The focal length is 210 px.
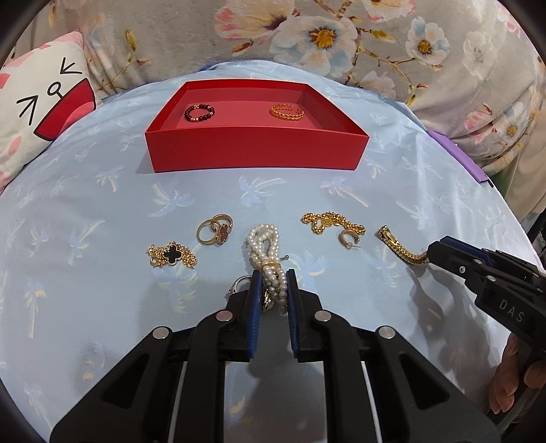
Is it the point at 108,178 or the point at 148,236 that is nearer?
the point at 148,236

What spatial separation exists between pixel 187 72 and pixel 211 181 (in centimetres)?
43.6

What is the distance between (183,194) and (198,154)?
4.4 cm

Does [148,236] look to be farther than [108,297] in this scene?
Yes

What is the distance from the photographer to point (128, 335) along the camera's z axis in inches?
3.64

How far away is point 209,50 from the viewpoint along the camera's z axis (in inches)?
14.57

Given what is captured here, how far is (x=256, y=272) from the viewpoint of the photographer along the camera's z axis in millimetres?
114

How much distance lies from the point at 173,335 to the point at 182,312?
2.04 inches

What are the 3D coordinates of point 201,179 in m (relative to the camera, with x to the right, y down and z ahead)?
(-0.070, -0.041, 0.196)

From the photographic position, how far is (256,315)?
8.3cm

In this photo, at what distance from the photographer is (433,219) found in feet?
0.68

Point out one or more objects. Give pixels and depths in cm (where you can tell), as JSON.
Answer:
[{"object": "gold chain bangle", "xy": [287, 112]}, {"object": "dark bead ring", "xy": [200, 112]}, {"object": "pale blue cloth", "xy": [392, 190], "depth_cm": 23.1}, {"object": "bright red tray", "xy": [256, 151], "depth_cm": 20.4}]

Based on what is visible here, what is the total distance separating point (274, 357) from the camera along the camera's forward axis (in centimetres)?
10.2

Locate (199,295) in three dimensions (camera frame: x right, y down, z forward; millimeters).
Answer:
(-47, 47, 121)

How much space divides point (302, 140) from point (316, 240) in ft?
0.34

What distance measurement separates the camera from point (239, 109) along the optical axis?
332mm

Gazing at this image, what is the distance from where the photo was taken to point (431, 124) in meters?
0.50

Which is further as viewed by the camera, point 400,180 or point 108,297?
point 400,180
